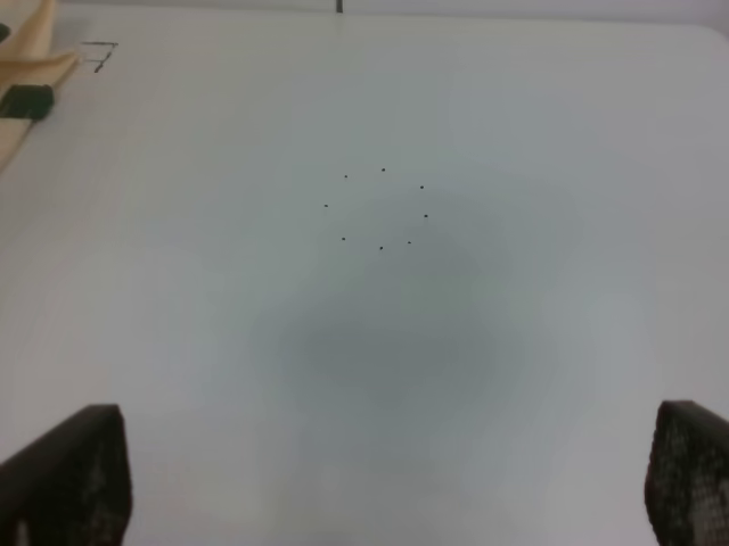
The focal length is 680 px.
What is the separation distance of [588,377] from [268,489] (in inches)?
6.25

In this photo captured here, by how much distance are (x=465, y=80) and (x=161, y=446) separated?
1.109 feet

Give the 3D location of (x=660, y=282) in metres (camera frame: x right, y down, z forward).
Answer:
(0.160, 0.003, 0.371)

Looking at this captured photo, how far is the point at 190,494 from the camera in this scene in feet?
0.956

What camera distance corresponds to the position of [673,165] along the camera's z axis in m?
0.437

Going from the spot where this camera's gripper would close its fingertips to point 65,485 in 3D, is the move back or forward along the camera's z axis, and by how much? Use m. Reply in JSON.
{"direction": "back", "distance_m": 0.023}

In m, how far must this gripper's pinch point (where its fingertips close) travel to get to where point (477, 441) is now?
0.197

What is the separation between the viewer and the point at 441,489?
0.956ft

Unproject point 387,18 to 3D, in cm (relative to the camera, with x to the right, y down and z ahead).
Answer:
(2.1, -21.1, 56.4)

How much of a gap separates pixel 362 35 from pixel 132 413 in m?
0.359

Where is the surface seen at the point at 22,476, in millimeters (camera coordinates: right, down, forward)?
(-45, 26, 92)

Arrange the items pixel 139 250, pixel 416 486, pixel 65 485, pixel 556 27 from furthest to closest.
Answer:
pixel 556 27
pixel 139 250
pixel 416 486
pixel 65 485

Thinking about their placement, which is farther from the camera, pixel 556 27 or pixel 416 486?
pixel 556 27

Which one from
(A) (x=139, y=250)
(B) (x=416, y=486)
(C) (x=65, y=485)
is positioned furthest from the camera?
(A) (x=139, y=250)

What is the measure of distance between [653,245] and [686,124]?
0.410ft

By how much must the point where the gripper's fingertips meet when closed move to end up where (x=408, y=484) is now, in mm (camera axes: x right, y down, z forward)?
(15, 57, 173)

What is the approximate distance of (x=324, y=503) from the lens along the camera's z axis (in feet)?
0.943

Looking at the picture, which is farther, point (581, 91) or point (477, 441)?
point (581, 91)

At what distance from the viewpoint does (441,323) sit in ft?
1.155

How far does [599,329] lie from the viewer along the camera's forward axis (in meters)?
0.350

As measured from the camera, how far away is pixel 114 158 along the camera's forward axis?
0.447 meters

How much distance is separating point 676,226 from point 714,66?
7.30 inches

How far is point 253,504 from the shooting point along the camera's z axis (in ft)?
0.943

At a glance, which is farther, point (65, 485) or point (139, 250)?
point (139, 250)

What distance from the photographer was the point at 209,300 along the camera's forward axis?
36.3 centimetres

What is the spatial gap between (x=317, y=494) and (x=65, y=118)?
33.0cm

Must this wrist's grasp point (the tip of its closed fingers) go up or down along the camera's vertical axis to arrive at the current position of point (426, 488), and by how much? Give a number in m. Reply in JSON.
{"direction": "down", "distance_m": 0.059}
